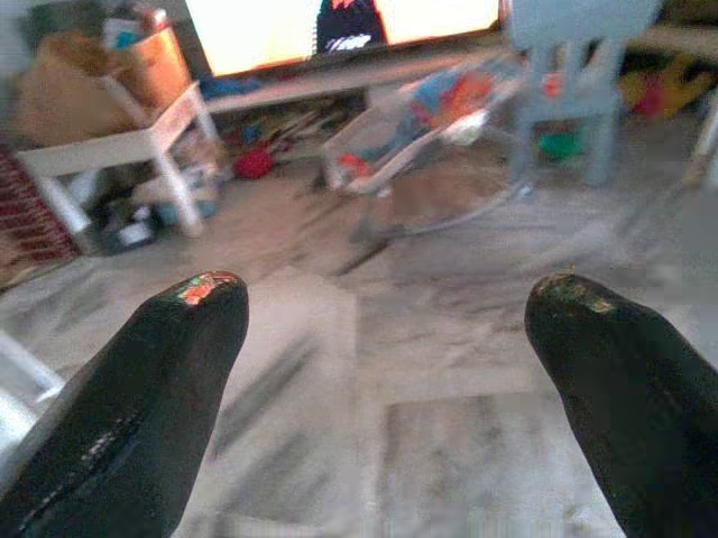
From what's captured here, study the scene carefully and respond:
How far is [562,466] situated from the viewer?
0.792 meters

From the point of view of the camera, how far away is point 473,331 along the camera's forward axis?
1.036 metres

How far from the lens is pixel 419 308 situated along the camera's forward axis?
44.11 inches

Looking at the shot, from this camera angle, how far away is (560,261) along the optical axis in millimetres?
1168

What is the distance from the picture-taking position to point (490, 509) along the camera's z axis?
0.765 meters

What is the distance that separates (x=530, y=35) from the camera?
1.180 meters

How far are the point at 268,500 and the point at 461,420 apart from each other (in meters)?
0.388

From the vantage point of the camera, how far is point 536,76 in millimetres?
1264

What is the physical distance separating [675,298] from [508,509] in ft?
2.004

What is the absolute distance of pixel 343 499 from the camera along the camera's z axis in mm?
815

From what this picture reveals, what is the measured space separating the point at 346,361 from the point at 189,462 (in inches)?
38.48

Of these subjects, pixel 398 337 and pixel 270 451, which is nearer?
pixel 270 451

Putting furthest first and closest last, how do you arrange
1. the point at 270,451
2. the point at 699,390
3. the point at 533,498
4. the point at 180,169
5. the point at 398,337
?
the point at 180,169 → the point at 398,337 → the point at 270,451 → the point at 533,498 → the point at 699,390

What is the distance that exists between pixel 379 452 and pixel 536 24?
1.096m

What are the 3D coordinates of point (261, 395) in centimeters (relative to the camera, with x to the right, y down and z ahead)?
(-22.3, 27.6, 100.5)

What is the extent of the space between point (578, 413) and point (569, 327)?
16 millimetres

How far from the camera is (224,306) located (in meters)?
0.088

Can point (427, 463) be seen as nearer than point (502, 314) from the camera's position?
Yes

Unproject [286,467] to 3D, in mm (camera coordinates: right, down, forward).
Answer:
(-147, 379, 873)

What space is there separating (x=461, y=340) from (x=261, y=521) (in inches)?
21.15

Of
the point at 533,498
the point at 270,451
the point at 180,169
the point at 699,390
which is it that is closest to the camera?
the point at 699,390

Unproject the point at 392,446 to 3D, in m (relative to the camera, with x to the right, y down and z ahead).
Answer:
(0.054, 0.336, 0.868)

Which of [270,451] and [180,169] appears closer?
[270,451]
